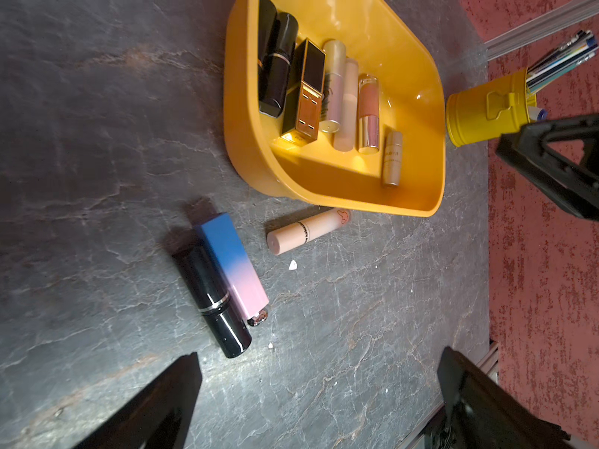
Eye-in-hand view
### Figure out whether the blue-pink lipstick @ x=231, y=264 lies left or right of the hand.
Left.

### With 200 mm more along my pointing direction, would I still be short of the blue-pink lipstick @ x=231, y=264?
No.

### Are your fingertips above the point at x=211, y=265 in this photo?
No.

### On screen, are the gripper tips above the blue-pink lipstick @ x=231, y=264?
No.

